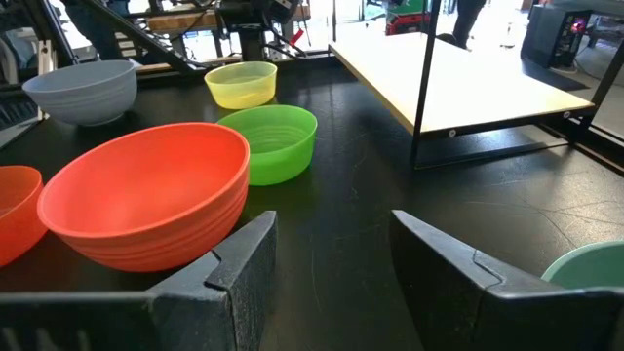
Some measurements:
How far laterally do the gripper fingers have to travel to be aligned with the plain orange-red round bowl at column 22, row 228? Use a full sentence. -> The sideways correction needed to align the end effector with the plain orange-red round bowl at column 22, row 228 is 0.259 meters to the left.
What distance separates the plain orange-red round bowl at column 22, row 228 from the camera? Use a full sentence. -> From where the picture was taken, the plain orange-red round bowl at column 22, row 228 is about 0.270 meters away.
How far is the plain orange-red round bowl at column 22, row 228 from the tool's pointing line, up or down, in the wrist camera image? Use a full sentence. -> For the arm to point straight at the plain orange-red round bowl at column 22, row 228, its up/down shift in the gripper's own frame is 0.082 meters down.
